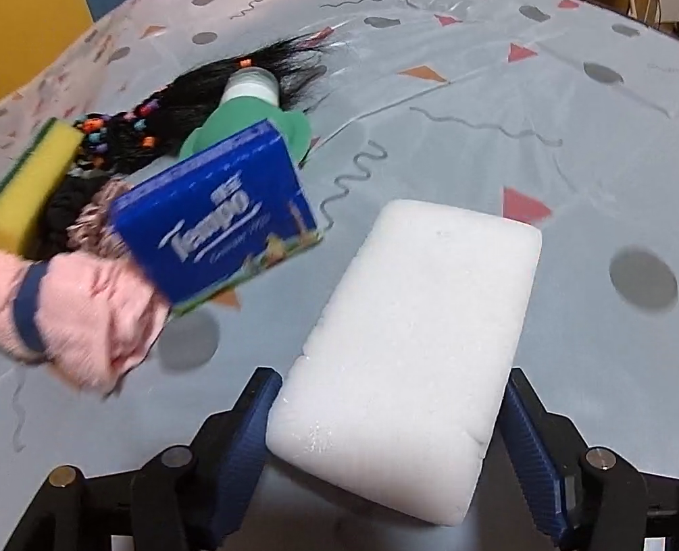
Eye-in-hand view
viewer distance to the white foam block seen at (411,354): 0.106 metres
est. distance the white foam block seen at (411,354) to the blue tissue pack seen at (219,226): 0.088 metres
the surface at (185,165) depth (from camera): 0.146 metres
